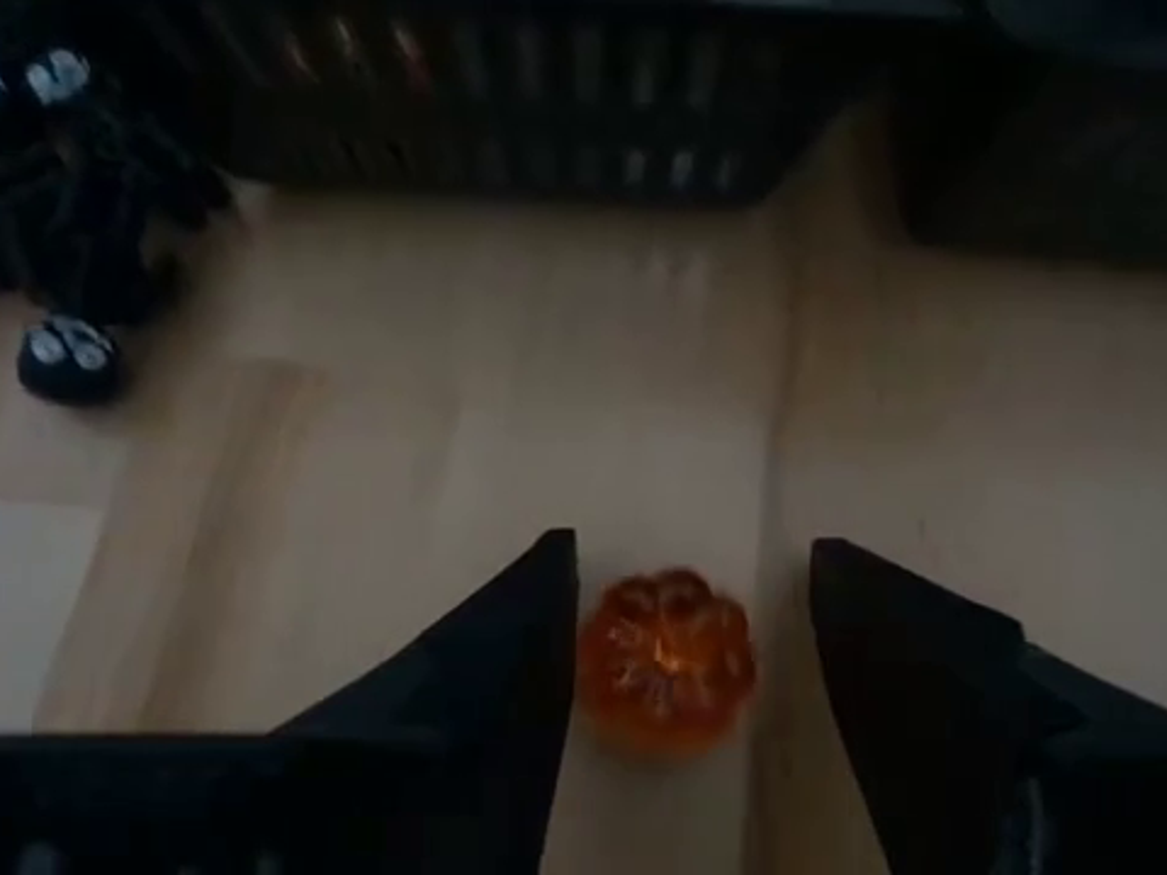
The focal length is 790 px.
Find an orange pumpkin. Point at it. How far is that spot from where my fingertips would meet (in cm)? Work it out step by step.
Where the fingertips would meet: pixel (713, 582), depth ≈ 11.0 cm
Orange pumpkin: pixel (664, 647), depth ≈ 10.6 cm
Forward = object depth − fingertip depth = 10.6 − 11.0 = -0.4 cm
Right of the fingertips ≈ -0.7 cm
Down from the fingertips ≈ 0.8 cm
Distance = √(forward² + right² + down²) = √((-0.4)² + (-0.7)² + 0.8²) = 1.1 cm
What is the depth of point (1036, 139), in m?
0.115
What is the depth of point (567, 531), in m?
0.107
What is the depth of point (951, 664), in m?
0.071
